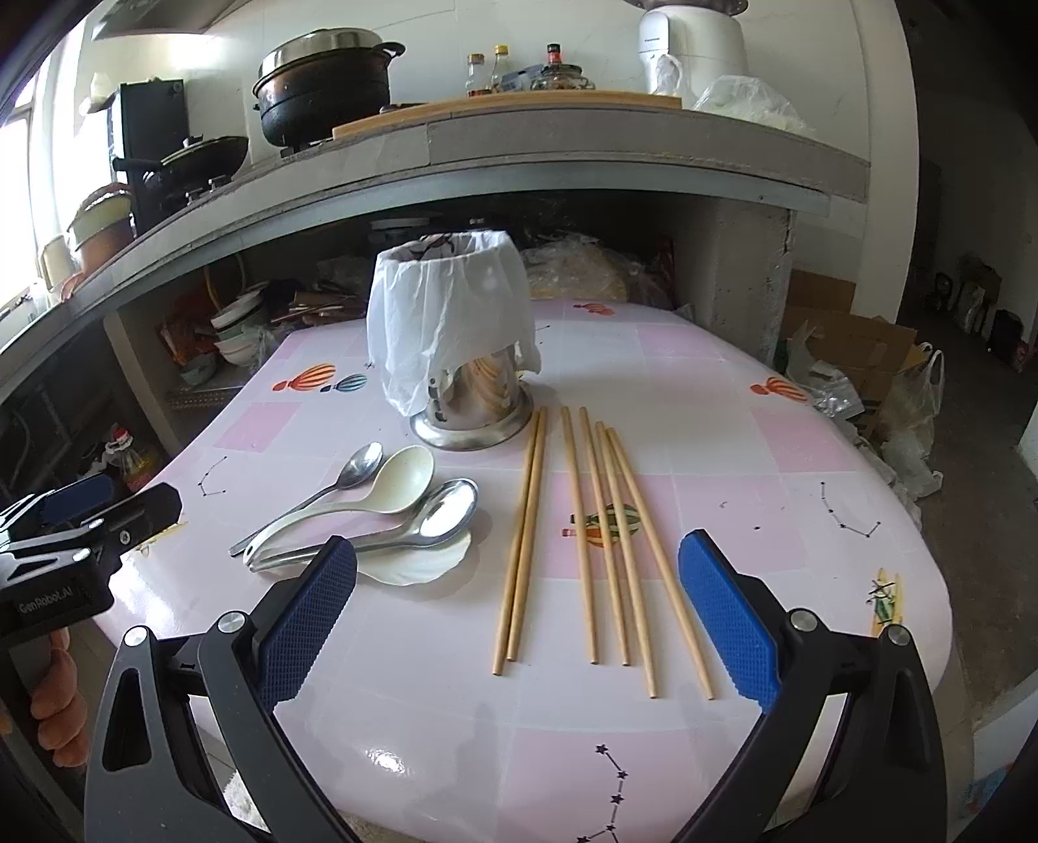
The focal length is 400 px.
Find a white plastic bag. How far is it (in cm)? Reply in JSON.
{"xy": [448, 303], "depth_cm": 26.4}
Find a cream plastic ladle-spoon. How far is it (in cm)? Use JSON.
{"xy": [398, 487], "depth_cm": 30.2}
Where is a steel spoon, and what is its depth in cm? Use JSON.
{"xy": [365, 460], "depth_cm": 33.6}
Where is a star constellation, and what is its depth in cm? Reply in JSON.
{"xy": [603, 750], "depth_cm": 14.7}
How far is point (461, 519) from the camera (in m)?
0.26
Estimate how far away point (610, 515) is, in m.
0.27
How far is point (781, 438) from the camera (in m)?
0.32
